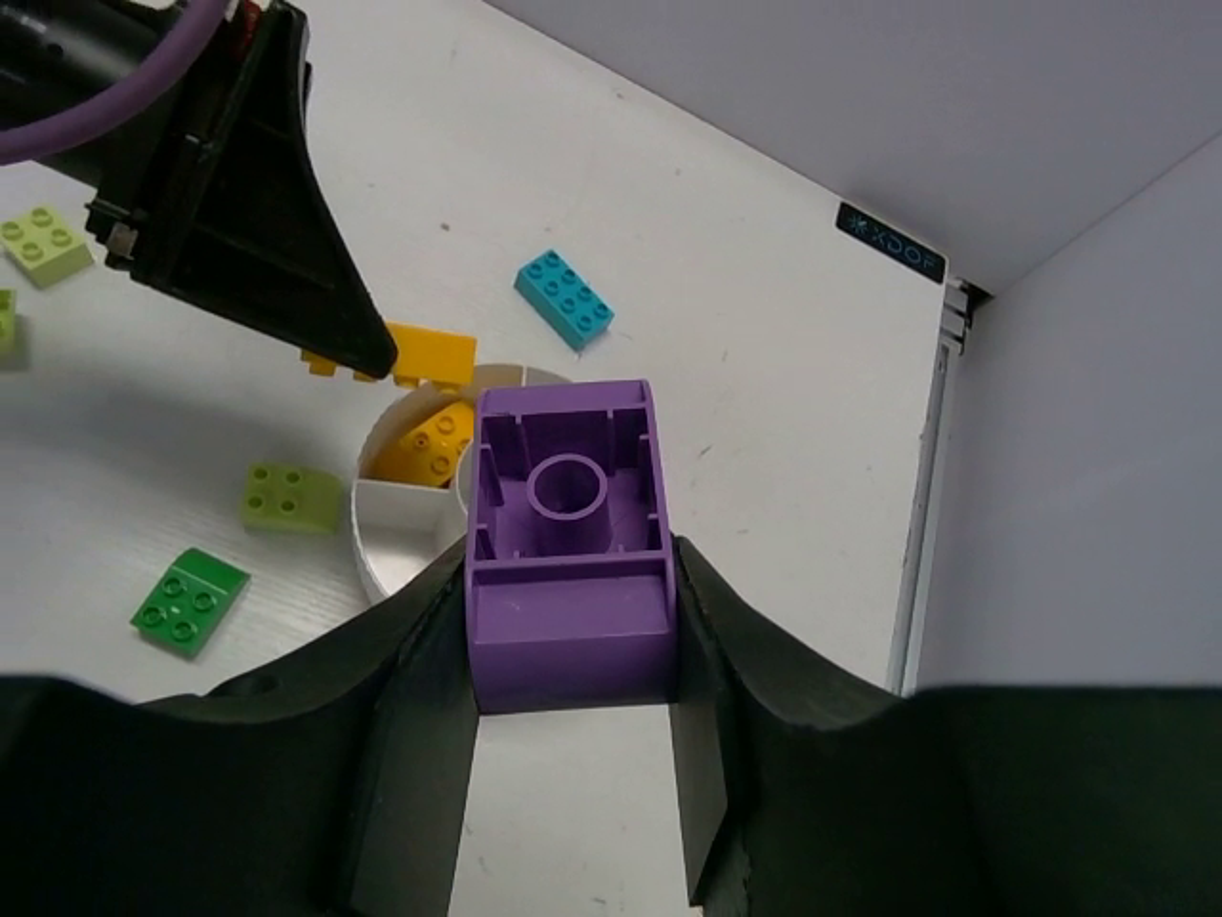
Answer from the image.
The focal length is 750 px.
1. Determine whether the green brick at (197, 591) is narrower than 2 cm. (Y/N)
N
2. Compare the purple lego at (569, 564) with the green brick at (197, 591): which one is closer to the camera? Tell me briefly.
the purple lego
